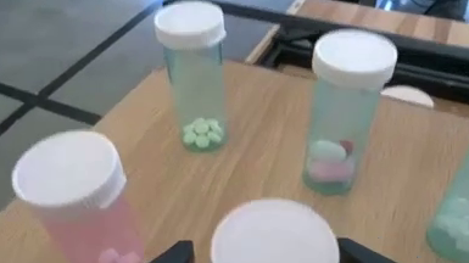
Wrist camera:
### With a dark bar growing down from the image's top, would the pink medicine bottle at column 68, row 178 stay uncovered longer than the small teal bottle at column 190, row 21?
Options: yes | no
yes

### If the small teal bottle at column 190, row 21 and the pink medicine bottle at column 68, row 178 were slid sideways until both sat on one line of sight from the camera, which would be hidden behind the other, the small teal bottle at column 190, row 21 or the pink medicine bottle at column 68, row 178?
Options: the small teal bottle | the pink medicine bottle
the small teal bottle

### If a tool sweeps the pink medicine bottle at column 68, row 178 rightward in the camera image, does the pink medicine bottle at column 68, row 178 get closer to the white cap at column 274, row 244?
Options: no | yes
yes

### If the small teal bottle at column 190, row 21 slides right in the image, does the sideways gap between it and the pink medicine bottle at column 68, row 178 get smaller?
Options: no | yes
no

### If a robot wrongly reported which side of the small teal bottle at column 190, row 21 the white cap at column 274, row 244 is on, what did it report, left or right?
Options: left | right
left

